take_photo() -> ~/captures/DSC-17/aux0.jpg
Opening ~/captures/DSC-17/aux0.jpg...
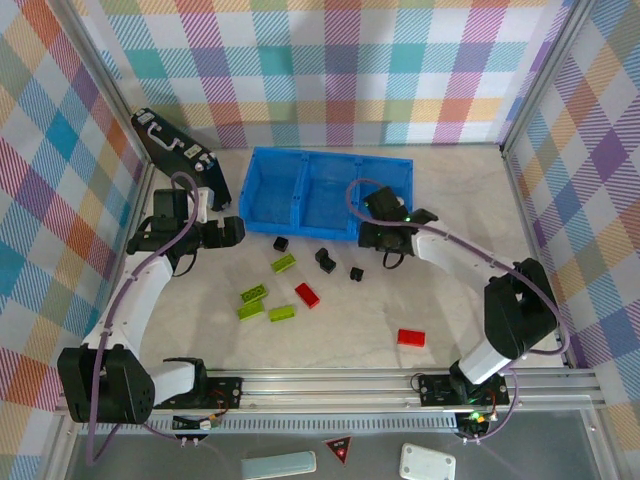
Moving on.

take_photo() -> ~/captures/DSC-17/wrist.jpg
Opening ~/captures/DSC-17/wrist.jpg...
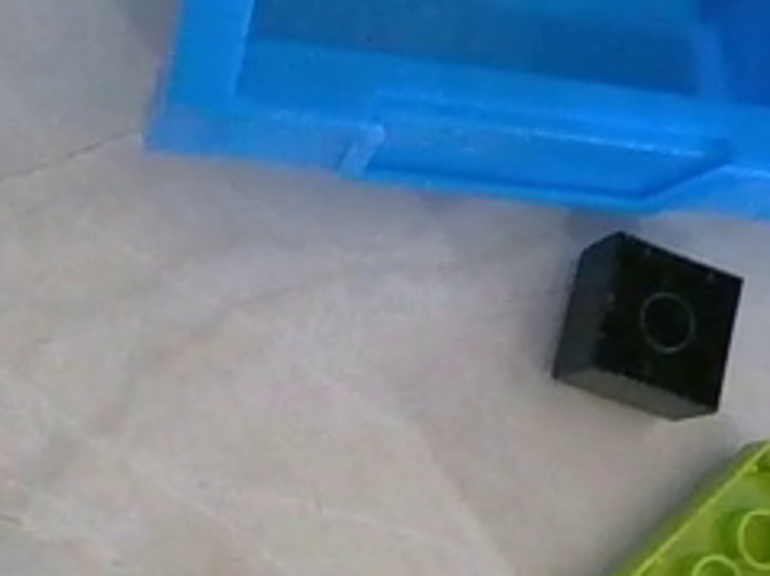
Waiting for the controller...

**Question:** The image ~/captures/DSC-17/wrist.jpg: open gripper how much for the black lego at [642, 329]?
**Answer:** 1.4 inches.

